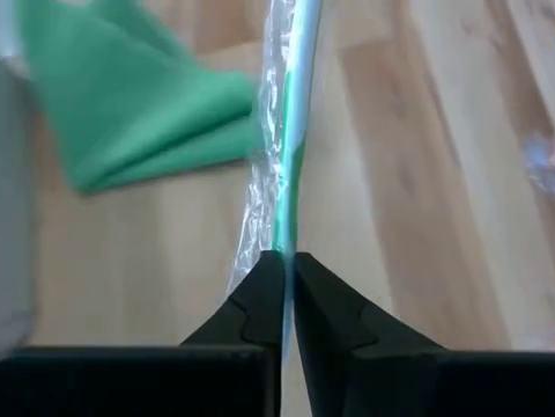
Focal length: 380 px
Is the spot at pixel [495, 346] more remote from the camera than the spot at pixel [379, 115]? (Y/N) -> N
If I'm looking through this camera, how far away is the spot at pixel [449, 225], in cm? A rough figure will do. Digits only. -> 18
Tell me which of the spot at pixel [213, 254] and the spot at pixel [256, 279] sits nearer to the lens. -> spot at pixel [256, 279]
So how far away from us is the spot at pixel [46, 291] in this picture, in cm? A rough figure will do. Digits only. -> 20
Determine the distance from the spot at pixel [256, 279] to the spot at pixel [65, 227]. Use cm. A rough figure will do. Digits only. -> 17
If I'm looking through this camera, how far away is the spot at pixel [65, 227], in cm? A rough figure will do. Digits only. -> 21
